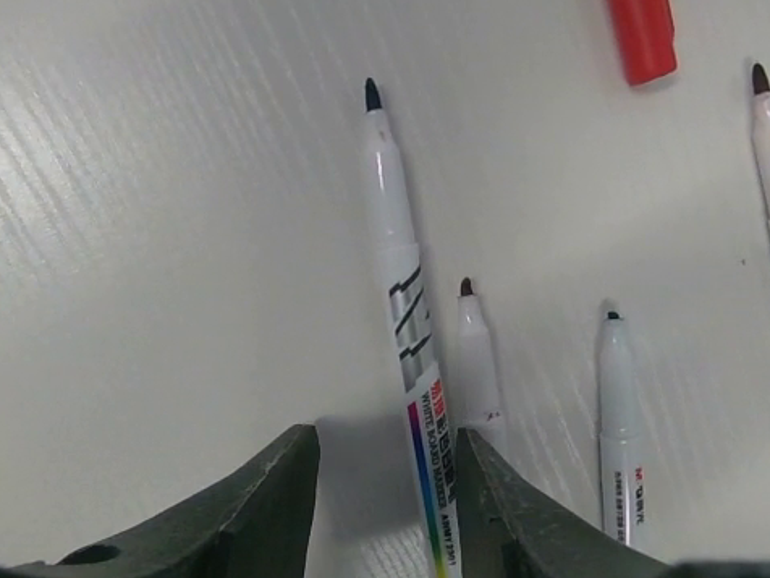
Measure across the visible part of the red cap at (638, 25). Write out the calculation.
Real span ≈ 1.2 cm
Opposite edges: (614, 31), (671, 18)
Span in pixels = sqrt((671 - 614)^2 + (31 - 18)^2) = 58 px
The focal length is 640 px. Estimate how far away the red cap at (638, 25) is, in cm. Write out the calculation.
Distance = focal length * real span / span in pixels = 640 * 1.2 / 58 = 13.2 cm
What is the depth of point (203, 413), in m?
0.149
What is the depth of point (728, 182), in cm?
15.3
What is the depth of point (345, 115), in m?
0.140
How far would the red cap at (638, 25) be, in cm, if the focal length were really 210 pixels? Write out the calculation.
Distance = focal length * real span / span in pixels = 210 * 1.2 / 58 = 4.3 cm
